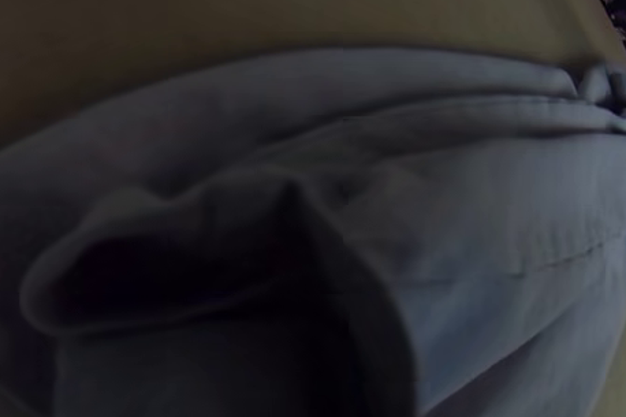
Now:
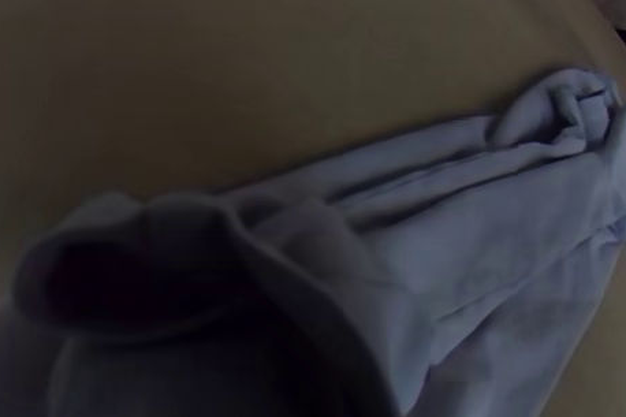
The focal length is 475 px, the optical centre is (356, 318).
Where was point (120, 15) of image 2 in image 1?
out of view
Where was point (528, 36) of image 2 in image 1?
[526, 23]
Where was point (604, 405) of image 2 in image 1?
out of view
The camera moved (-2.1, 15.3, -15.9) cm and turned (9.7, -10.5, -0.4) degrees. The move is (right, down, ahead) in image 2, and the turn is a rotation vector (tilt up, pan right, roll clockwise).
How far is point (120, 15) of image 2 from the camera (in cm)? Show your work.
In image 1: out of view, so can't triangulate
Depth by eye ≈ 18.9 cm
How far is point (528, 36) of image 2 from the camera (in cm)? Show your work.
In image 1: (526, 23)
Lens distortion: too large to triangulate
Depth by eye ≈ 42.9 cm
